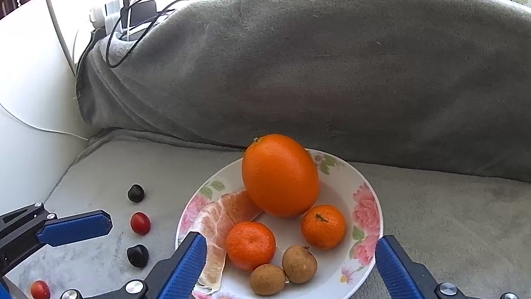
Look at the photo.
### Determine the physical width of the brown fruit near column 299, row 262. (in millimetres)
25

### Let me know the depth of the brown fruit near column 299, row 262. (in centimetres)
17.6

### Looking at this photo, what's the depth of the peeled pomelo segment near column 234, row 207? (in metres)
0.222

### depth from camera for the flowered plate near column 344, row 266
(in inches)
6.9

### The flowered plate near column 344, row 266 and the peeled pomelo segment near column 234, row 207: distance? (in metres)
0.110

